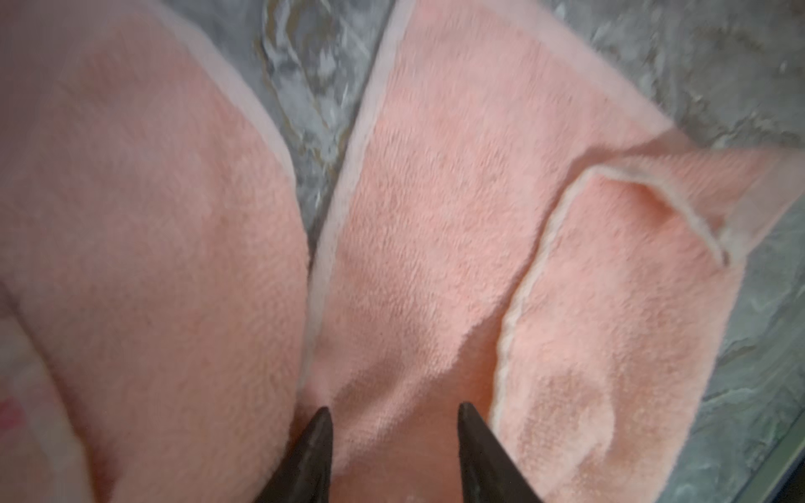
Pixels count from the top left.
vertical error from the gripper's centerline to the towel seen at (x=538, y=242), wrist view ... up 3.7 cm
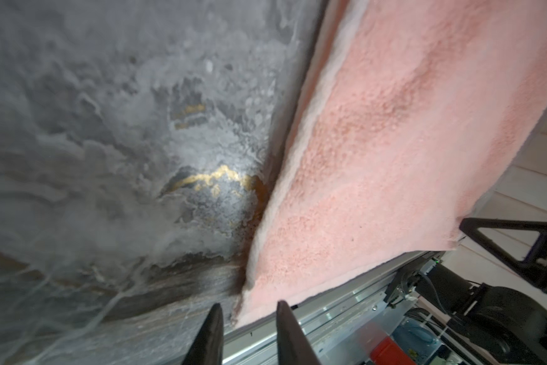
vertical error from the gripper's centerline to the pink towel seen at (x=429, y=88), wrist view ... up 8.5 cm
